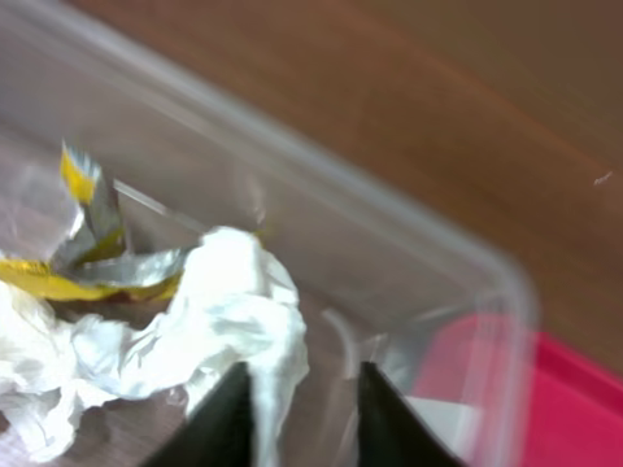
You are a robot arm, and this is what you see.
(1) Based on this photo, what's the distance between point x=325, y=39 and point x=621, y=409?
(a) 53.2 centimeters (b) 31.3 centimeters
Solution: b
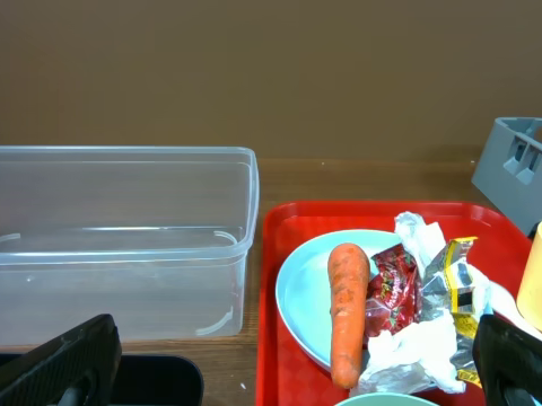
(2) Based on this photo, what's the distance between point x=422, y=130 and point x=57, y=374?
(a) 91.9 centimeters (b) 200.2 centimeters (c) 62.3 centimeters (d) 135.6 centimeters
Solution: c
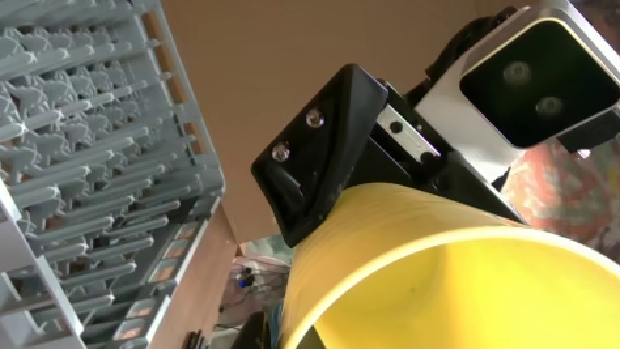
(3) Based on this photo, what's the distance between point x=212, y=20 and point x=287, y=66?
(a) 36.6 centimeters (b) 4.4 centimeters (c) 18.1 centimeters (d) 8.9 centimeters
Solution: c
